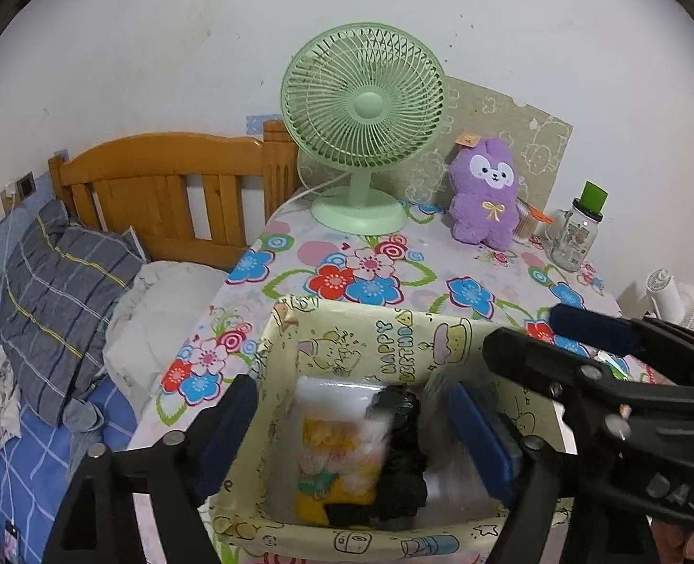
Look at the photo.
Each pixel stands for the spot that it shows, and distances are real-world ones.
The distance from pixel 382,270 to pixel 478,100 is 40.3 cm.
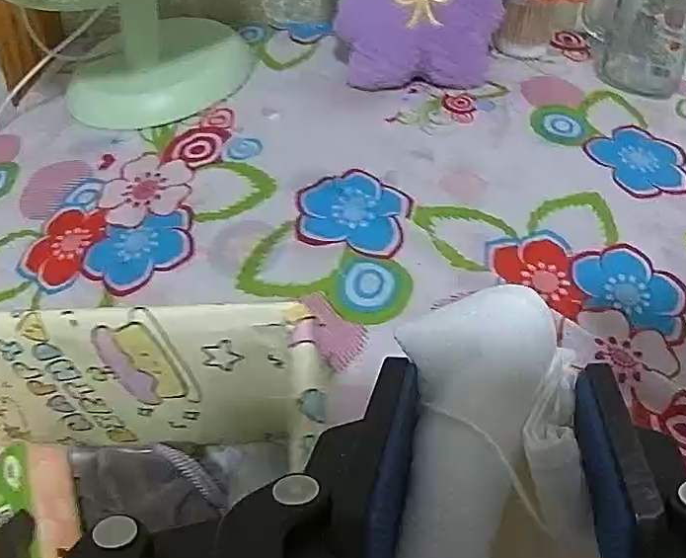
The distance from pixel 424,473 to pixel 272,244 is 27.4 cm.
